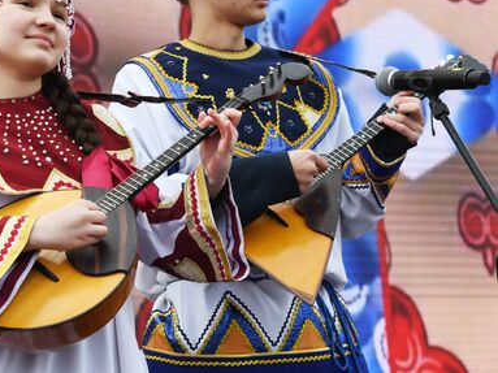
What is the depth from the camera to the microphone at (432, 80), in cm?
422.3
